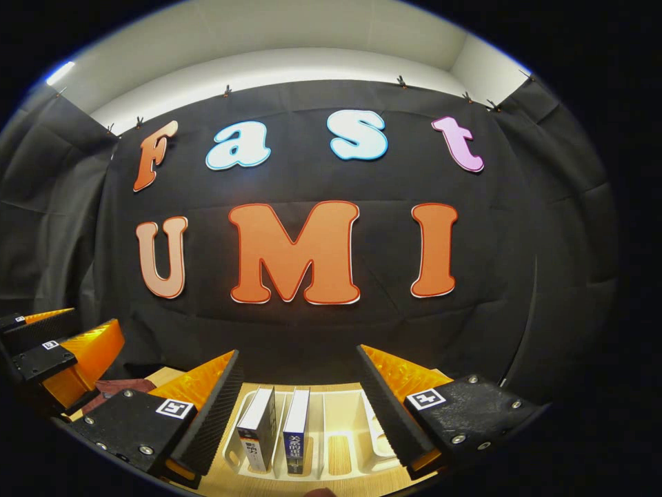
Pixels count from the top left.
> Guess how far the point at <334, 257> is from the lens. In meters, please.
0.576
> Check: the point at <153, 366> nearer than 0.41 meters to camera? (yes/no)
no
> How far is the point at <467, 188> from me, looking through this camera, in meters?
0.612
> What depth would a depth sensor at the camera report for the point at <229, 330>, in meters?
0.570
